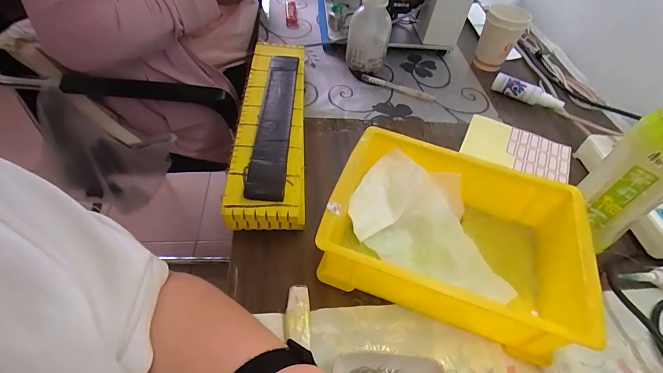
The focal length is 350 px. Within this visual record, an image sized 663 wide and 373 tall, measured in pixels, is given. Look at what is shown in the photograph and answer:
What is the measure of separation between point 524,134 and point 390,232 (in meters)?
0.310

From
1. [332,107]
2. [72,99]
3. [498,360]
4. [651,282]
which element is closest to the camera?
[498,360]

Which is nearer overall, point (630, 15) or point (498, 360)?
point (498, 360)

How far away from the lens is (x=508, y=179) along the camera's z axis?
39.6cm

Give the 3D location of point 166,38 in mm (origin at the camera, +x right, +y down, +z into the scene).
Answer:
(-280, -252, 599)

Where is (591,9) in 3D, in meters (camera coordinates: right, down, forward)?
(0.540, -0.368, 0.730)

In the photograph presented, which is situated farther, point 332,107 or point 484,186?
point 332,107

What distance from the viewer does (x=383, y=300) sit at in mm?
356

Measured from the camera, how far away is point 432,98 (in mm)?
575

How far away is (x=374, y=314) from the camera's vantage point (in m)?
0.346

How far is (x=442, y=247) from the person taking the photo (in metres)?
0.386

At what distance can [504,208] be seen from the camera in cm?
42.3

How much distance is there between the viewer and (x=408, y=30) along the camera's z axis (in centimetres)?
72.5

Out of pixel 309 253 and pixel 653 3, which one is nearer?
pixel 309 253

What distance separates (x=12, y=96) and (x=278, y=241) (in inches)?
23.60

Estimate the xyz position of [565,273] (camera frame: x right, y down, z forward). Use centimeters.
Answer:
(21.9, 8.2, 33.0)

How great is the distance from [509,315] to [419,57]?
53.3 cm

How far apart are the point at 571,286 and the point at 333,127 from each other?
0.347 meters

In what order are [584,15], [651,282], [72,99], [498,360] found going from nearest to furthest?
[498,360] → [651,282] → [72,99] → [584,15]

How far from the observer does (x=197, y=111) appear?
67.9cm

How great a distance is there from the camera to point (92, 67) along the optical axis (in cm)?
59.8

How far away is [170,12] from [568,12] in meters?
0.809

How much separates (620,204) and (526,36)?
0.569m
